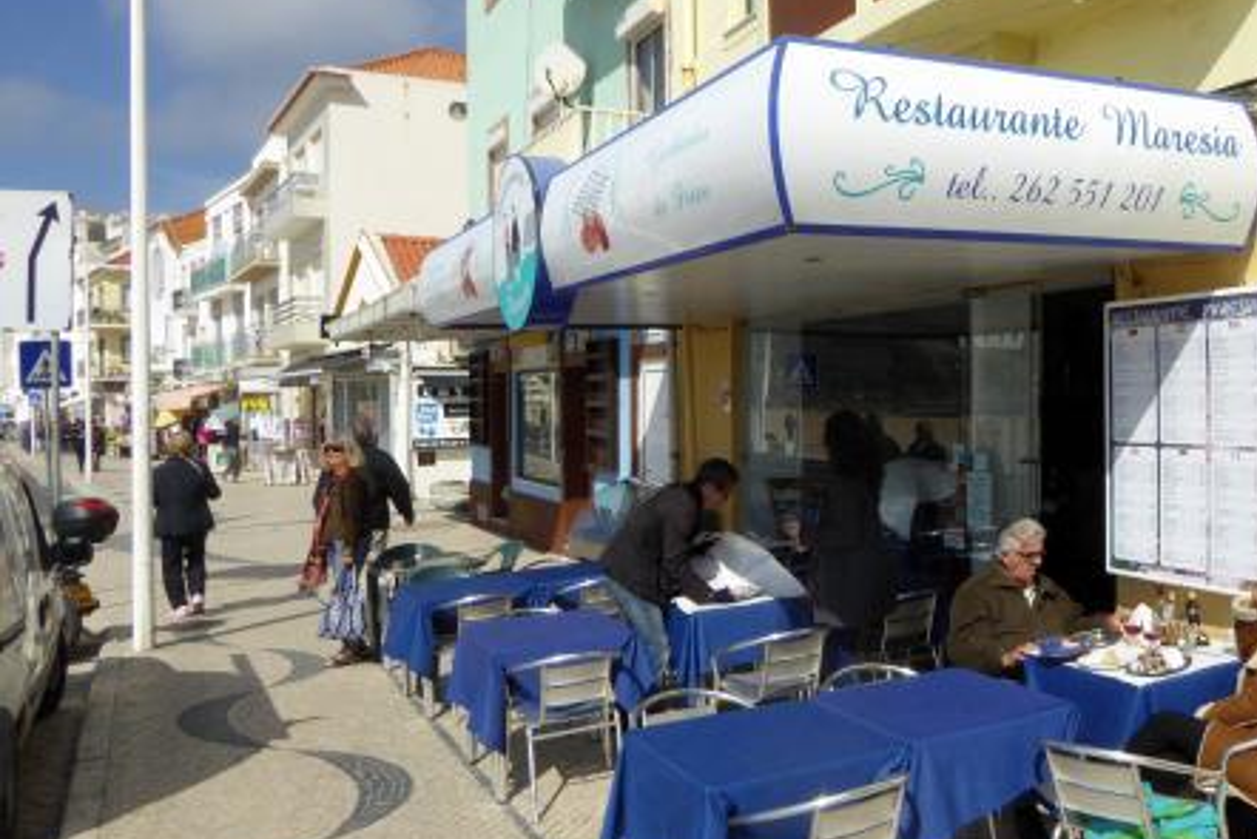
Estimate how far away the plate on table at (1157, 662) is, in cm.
478.5
